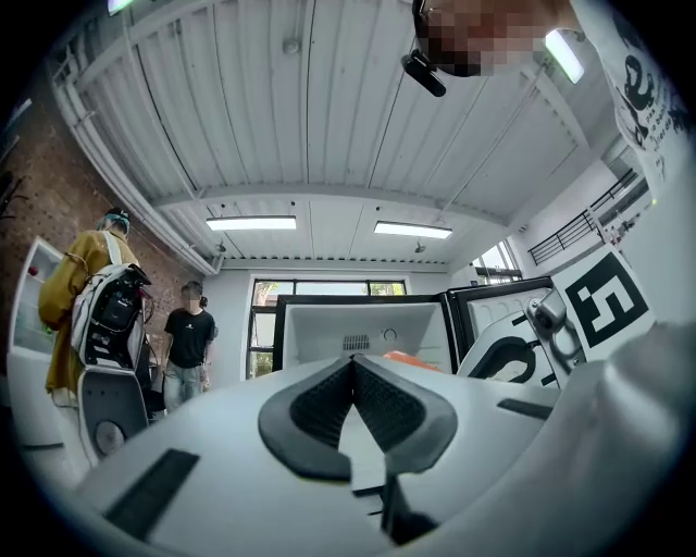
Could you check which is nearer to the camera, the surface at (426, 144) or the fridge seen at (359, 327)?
fridge seen at (359, 327)
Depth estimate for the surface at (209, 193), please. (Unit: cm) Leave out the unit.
148.7
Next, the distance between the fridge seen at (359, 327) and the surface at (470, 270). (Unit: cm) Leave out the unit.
498.7
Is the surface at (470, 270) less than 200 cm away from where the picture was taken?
No
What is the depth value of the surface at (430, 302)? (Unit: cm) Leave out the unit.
37.9
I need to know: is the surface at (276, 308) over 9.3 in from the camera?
Yes
